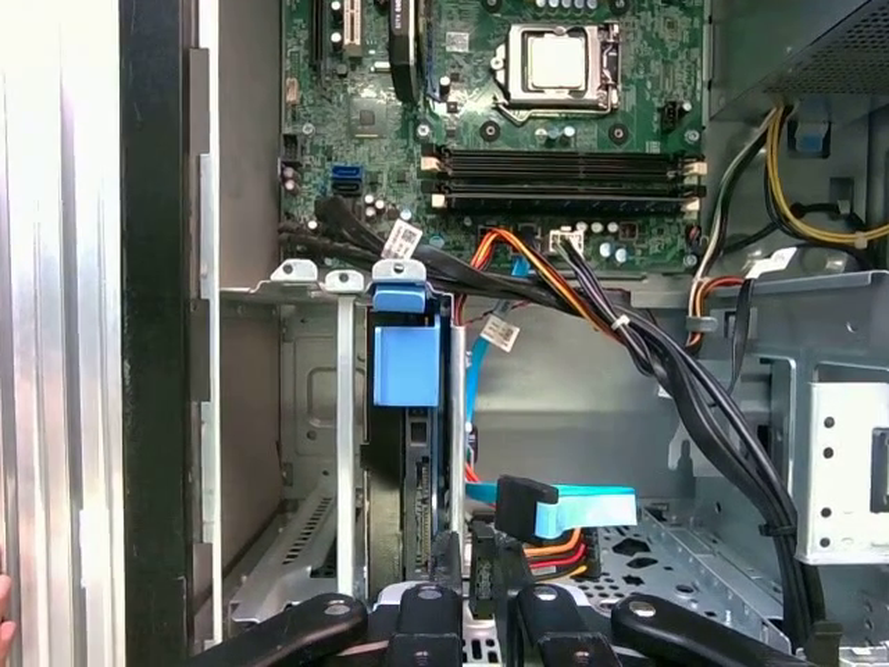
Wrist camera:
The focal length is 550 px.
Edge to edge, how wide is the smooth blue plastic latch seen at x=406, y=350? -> 0.9 inches
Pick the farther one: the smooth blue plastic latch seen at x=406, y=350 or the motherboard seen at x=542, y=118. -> the motherboard
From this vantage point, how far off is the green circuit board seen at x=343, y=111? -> 12.4 inches
